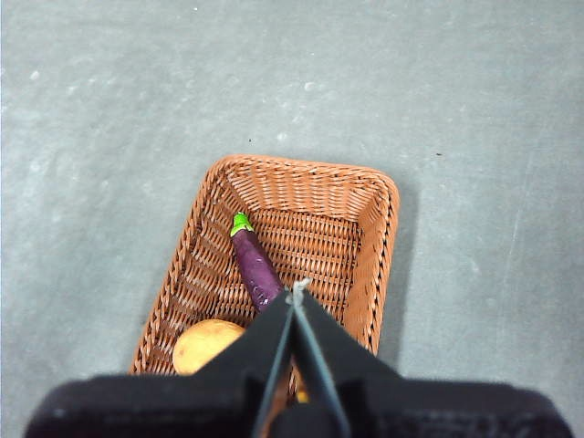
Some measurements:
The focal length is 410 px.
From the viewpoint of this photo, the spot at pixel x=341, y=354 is 8.7 centimetres away.
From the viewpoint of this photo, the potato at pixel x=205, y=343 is 33.2 centimetres away.
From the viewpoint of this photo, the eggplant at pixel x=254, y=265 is 37.9 centimetres away.
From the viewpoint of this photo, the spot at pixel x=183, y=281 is 37.6 centimetres away.
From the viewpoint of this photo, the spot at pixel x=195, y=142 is 51.6 centimetres away.
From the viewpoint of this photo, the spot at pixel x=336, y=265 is 41.3 centimetres away.
